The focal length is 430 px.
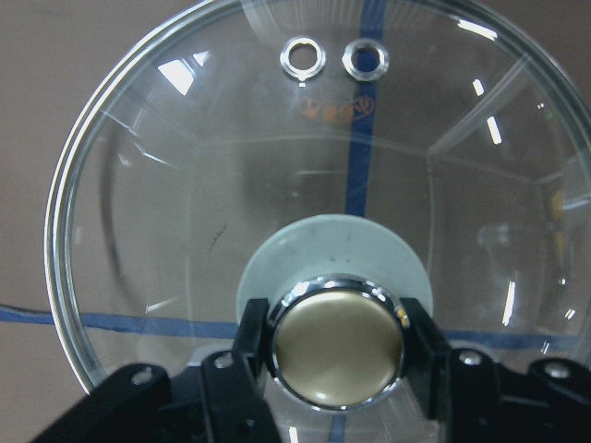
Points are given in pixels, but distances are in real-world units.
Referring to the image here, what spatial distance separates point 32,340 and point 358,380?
19.8cm

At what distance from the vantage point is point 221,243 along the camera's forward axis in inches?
8.43

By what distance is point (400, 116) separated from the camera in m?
0.196

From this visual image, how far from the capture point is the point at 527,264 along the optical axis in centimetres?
22.1

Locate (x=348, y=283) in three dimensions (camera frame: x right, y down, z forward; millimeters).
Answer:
(13, 18, 125)

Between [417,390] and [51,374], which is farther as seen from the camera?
[51,374]

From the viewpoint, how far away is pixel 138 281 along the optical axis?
0.217m

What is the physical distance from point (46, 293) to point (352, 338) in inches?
7.20

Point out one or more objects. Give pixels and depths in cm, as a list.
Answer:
- knob (337, 346): 12.5 cm

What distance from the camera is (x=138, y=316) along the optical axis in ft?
0.746

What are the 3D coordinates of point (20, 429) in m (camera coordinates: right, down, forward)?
(-0.166, 0.123, 0.251)

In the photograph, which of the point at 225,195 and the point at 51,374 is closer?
the point at 225,195

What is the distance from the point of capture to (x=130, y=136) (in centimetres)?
18.2

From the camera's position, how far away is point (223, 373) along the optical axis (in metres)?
0.104

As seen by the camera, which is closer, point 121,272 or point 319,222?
point 319,222

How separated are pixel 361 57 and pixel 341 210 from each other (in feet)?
0.235

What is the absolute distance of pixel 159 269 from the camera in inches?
8.54

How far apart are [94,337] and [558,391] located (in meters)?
0.220
